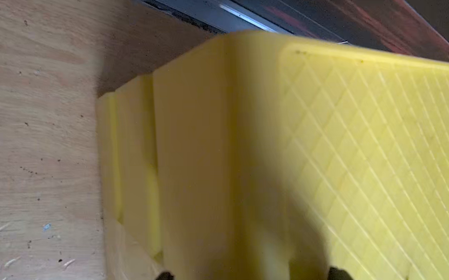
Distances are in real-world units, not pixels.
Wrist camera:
| direct distance the point at 374,27–the point at 427,201 | 0.28 m. |
| measured depth of the point at 276,23 | 0.37 m. |
| estimated depth of the point at 265,232 | 0.08 m. |
| range to the point at 104,78 | 0.26 m. |
| sensor-to-point at 30,219 distance | 0.24 m. |
| farther from viewpoint the point at 427,201 vs the point at 374,27 | The point at 374,27. |
